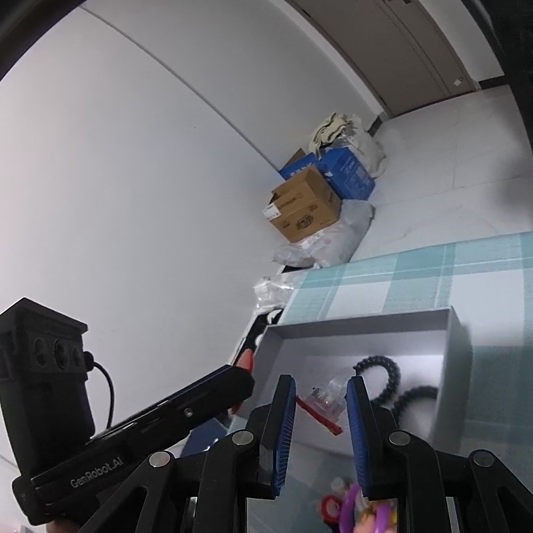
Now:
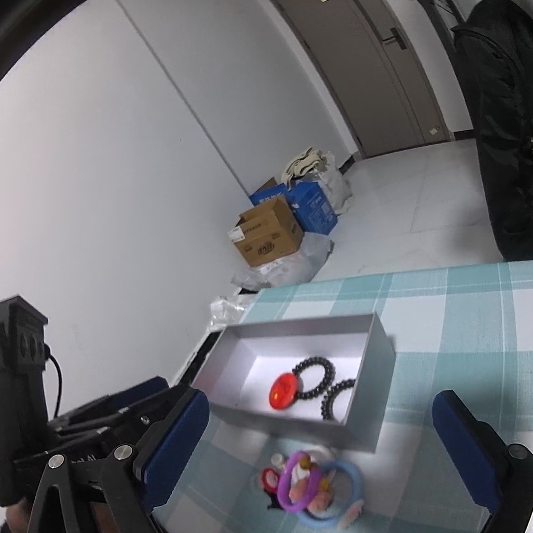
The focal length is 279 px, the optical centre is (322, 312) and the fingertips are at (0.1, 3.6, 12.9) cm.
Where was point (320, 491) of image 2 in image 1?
[390, 527]
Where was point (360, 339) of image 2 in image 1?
[436, 337]
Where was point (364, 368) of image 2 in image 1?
[447, 376]
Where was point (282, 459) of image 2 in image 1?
[343, 485]
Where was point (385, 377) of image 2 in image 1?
[463, 381]
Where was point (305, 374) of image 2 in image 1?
[365, 377]
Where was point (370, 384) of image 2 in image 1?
[452, 394]
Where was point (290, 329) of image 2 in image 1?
[347, 327]
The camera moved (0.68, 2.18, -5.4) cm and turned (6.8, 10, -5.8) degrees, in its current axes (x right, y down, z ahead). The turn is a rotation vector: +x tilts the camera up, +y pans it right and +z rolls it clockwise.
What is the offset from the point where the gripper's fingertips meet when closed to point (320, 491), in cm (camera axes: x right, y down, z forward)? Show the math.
Same point in image 1: (390, 527)
Lens distortion: too large to triangulate
Estimated depth ≈ 17.4 cm
Right of the camera ≈ -0.1 cm
Down from the camera ≈ 13.2 cm
Offset = (right, down, depth) - fingertips = (-0.1, 13.2, 17.4) - (0.1, 3.6, 12.9) = (-0.2, 9.6, 4.5) cm
Between the fingers? no
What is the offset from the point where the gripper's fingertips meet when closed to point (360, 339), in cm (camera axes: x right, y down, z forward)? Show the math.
Same point in image 1: (436, 337)
Lens distortion: small
With the camera's turn undone = (436, 337) rotated by (-6.8, -10, 5.8) degrees = (380, 377)
Parallax in y = 377 - 339 = 38 px
Pixels from centre = 377 - 312 = 65 px
Depth = (focal length * move down - pixels from centre * move ahead) / parallax = (279 * 2.18 - 65 * (-5.4)) / 38 = (608.22 - (-351)) / 38 = 959.22 / 38 = 25.2 cm
Right of the camera = (x - centre x) * depth / focal length = (360 - 322) * 25.2 / 279 = 3.4 cm
Down from the camera = (y - centre y) * depth / focal length = (339 - 312) * 25.2 / 279 = 2.4 cm
Offset = (right, down, depth) - fingertips = (3.4, 2.4, 25.2) - (0.1, 3.6, 12.9) = (3.3, -1.2, 12.3) cm
Between the fingers? no
